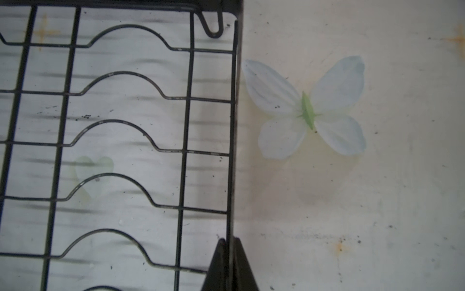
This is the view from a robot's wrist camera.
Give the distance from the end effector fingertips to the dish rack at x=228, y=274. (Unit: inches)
Approx. 1.1in.
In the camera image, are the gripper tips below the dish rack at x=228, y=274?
No.
